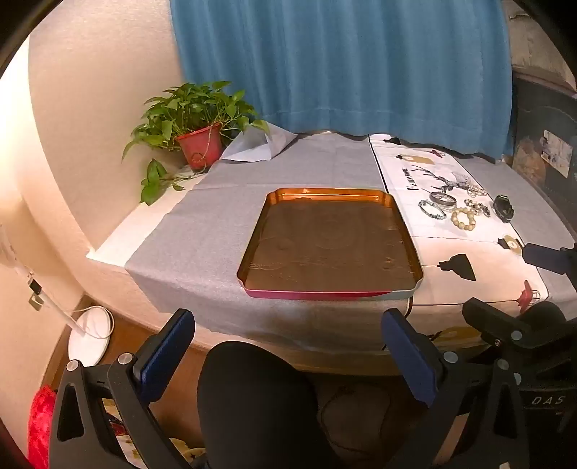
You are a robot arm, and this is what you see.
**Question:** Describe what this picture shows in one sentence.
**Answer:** A robot gripper faces a cloth-covered surface holding an empty brown tray, a potted plant and a group of bracelets and other small items, with a blue curtain behind.

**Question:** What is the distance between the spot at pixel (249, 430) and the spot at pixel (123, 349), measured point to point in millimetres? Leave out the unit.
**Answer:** 969

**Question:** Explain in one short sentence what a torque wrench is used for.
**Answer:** A torque wrench is used to tighten bolts or nuts to a set torque.

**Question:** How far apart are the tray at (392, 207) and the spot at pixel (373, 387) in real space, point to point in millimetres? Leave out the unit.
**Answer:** 563

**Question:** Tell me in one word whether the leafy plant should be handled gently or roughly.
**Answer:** Gently

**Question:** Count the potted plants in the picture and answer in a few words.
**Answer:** One potted plant

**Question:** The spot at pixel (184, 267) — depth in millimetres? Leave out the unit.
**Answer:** 345

